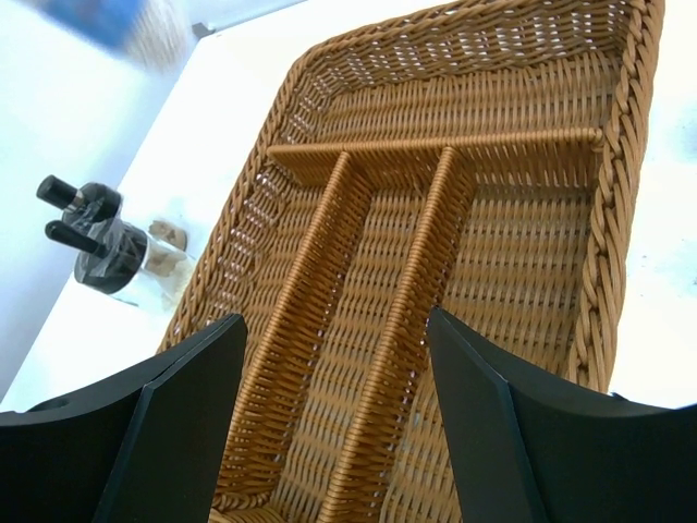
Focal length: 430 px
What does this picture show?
A dark two-fingered gripper is above an empty brown wicker tray with dividers on a white surface, beside a clear container with two black knobs or handles on its dark top.
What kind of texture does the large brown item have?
Woven, like wicker
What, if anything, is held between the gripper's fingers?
Nothing is held between the gripper's open fingers.
Where along the depth axis is the brown wicker divided tray @ 621,163, counting from the camera?
206 mm
